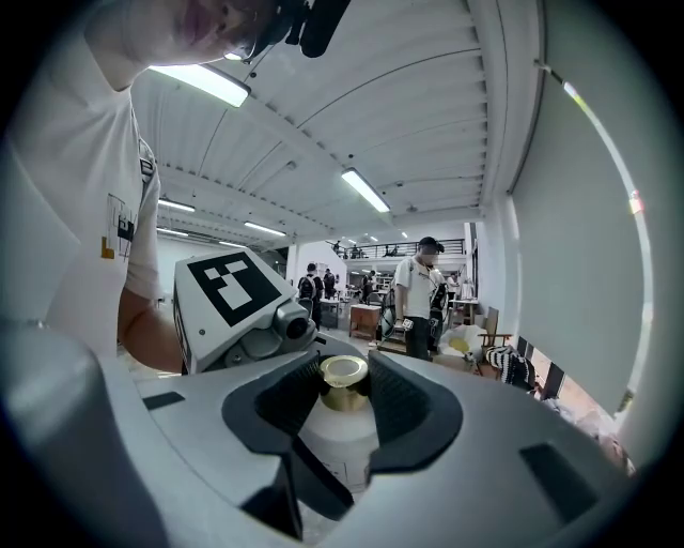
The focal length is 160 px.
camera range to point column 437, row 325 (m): 2.29
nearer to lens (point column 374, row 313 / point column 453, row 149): point column 453, row 149
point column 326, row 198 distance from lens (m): 3.02
